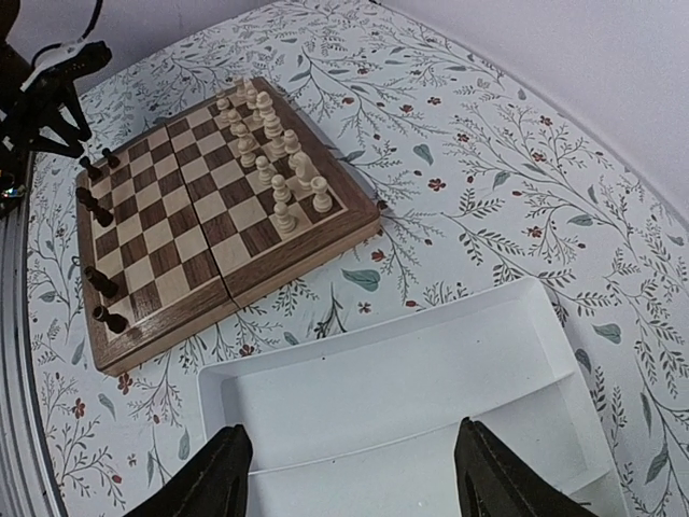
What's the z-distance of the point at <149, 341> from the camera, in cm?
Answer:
26.7 cm
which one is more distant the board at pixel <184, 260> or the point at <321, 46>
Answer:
the point at <321, 46>
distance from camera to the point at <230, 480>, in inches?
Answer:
3.3 in
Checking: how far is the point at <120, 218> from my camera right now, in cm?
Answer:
33.8 cm
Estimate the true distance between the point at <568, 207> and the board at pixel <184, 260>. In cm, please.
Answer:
37.4 cm
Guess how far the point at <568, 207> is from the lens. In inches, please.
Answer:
12.8 in
